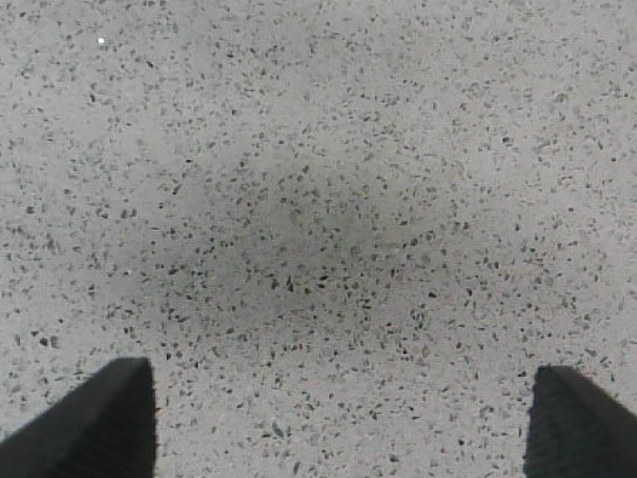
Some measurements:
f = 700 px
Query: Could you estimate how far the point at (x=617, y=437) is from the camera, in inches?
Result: 3.5 inches
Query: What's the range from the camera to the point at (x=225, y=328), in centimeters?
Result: 24.8 centimeters
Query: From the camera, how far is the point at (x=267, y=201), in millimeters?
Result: 262 millimeters
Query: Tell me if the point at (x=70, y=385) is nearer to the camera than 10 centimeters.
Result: No
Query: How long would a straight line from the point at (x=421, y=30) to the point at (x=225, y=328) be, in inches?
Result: 5.6 inches
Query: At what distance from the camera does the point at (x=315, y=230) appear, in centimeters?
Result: 25.9 centimeters
